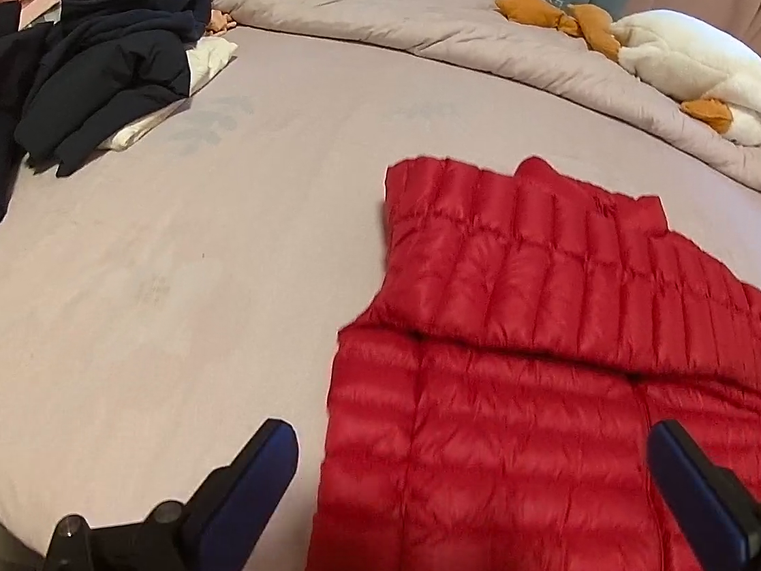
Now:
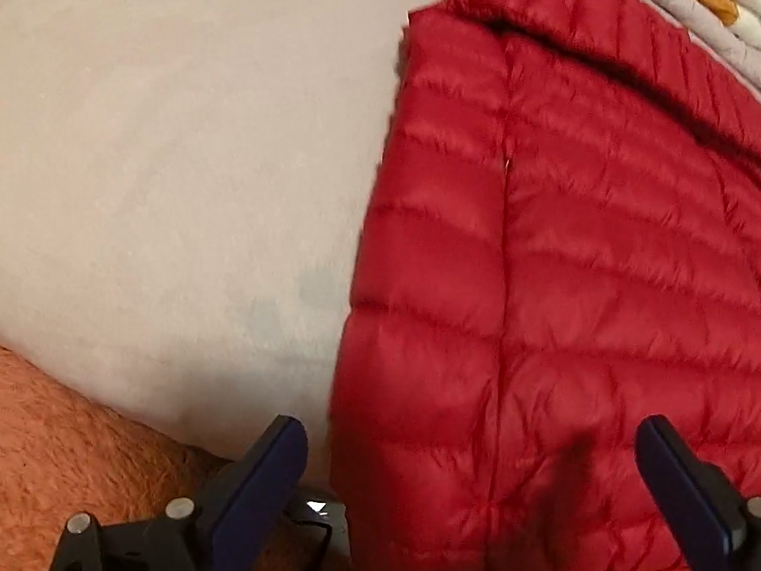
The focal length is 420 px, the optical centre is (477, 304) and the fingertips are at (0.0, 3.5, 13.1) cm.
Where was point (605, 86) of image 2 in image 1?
[522, 370]
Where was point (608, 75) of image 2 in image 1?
[527, 357]
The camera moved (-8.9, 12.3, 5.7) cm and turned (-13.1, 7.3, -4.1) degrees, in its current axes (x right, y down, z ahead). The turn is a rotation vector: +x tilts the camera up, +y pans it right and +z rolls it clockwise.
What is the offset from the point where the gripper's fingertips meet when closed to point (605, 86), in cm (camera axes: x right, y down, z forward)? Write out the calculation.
In image 1: (522, 370)
Lens distortion: too large to triangulate
Depth ≈ 23.2 cm
Right of the camera ≈ 8.1 cm
Down from the camera ≈ -13.9 cm
Offset = (right, down, depth) − fingertips = (8.1, -13.9, 23.2) − (0.0, 3.5, 13.1) = (8.1, -17.4, 10.1) cm
Is that point where the fingertips would close? no
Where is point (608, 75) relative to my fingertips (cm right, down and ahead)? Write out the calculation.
In image 1: (527, 357)
Lens distortion: too large to triangulate
Depth ≈ 23.9 cm
Right of the camera ≈ 8.7 cm
Down from the camera ≈ -15.1 cm
Offset = (right, down, depth) − fingertips = (8.7, -15.1, 23.9) − (0.0, 3.5, 13.1) = (8.7, -18.6, 10.8) cm
Is that point where the fingertips would close? no
